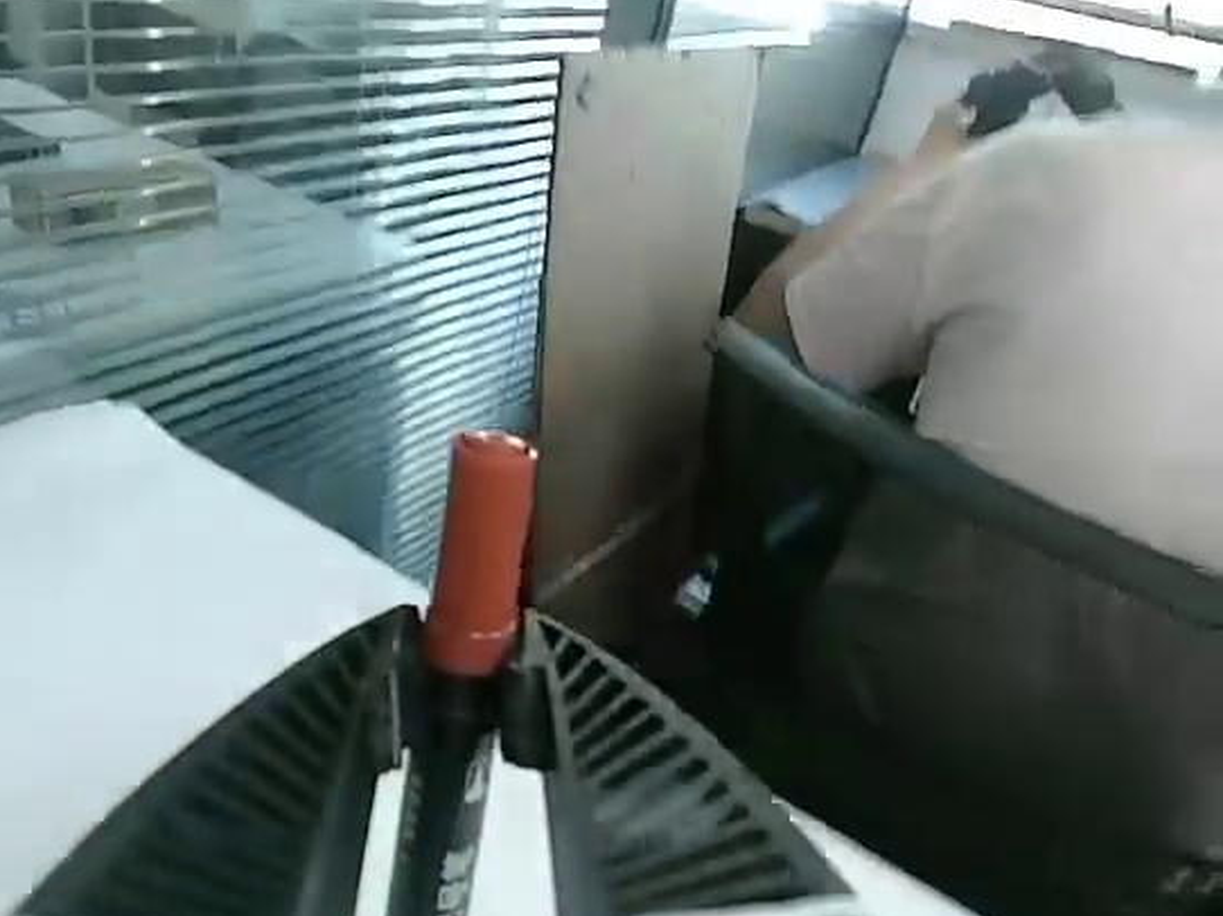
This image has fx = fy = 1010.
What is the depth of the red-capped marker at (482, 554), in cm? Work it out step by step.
Physical span ~ 1.1 cm
Edges: (440, 548), (525, 560)
Span in pixels = sqrt((525 - 440)**2 + (560 - 548)**2) = 86 px
Depth = focal length * physical span / span in pixels = 1010 * 1.1 / 86 = 12.9 cm
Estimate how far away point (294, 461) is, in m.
0.98
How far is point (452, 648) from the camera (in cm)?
13.1
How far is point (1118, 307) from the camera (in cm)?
65.9
